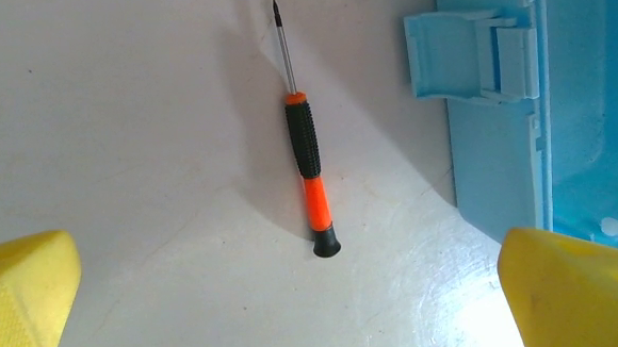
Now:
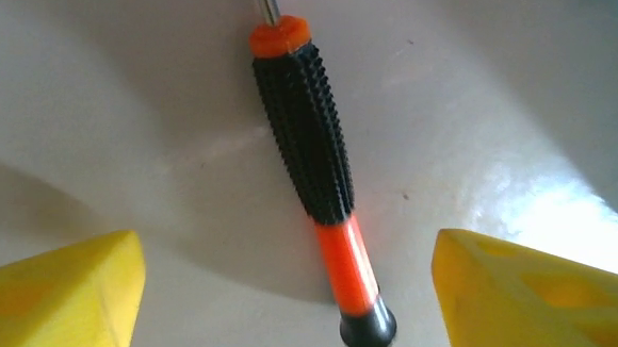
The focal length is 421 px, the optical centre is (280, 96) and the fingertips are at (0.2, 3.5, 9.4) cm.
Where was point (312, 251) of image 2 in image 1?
[300, 201]
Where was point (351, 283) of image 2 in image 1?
[319, 211]
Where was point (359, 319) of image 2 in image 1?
[322, 233]
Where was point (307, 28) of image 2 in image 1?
[305, 95]
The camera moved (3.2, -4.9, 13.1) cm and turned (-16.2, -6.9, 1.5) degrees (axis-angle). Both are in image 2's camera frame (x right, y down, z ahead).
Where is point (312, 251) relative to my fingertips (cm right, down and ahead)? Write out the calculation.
Match in image 1: (300, 201)
Lens distortion: small
With the camera's turn undone = (300, 201) rotated by (16.2, 6.9, -1.5) degrees = (352, 79)
Disparity in y = 79 - 251 = -172 px
Pixels from centre = 79 - 96 = -17 px
Depth = (focal length * move down - pixels from centre * move ahead) / disparity = (421 * (-4.9) - (-17) * 13.1) / (-172) = (-2062.9 - (-222.7)) / (-172) = -1840.2 / (-172) = 10.7 cm
Right of the camera = (x - centre x) * depth / focal length = (312 - 280) * 10.7 / 421 = 0.8 cm
Down from the camera = (y - centre y) * depth / focal length = (251 - 96) * 10.7 / 421 = 3.9 cm
From the fingertips = (right, down, depth) - fingertips = (0.8, 3.9, 10.7) - (0.2, 3.5, 9.4) = (0.6, 0.4, 1.3) cm
Is that point where the fingertips would close? maybe
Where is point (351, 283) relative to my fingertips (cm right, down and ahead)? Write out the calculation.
Match in image 1: (319, 211)
Lens distortion: small
With the camera's turn undone = (319, 211) rotated by (16.2, 6.9, -1.5) degrees = (370, 88)
Disparity in y = 88 - 283 = -195 px
Pixels from centre = 88 - 96 = -8 px
Depth = (focal length * move down - pixels from centre * move ahead) / disparity = (421 * (-4.9) - (-8) * 13.1) / (-195) = (-2062.9 - (-104.8)) / (-195) = -1958.1 / (-195) = 10.0 cm
Right of the camera = (x - centre x) * depth / focal length = (351 - 280) * 10.0 / 421 = 1.7 cm
Down from the camera = (y - centre y) * depth / focal length = (283 - 96) * 10.0 / 421 = 4.4 cm
From the fingertips = (right, down, depth) - fingertips = (1.7, 4.4, 10.0) - (0.2, 3.5, 9.4) = (1.5, 0.9, 0.6) cm
Is that point where the fingertips would close? maybe
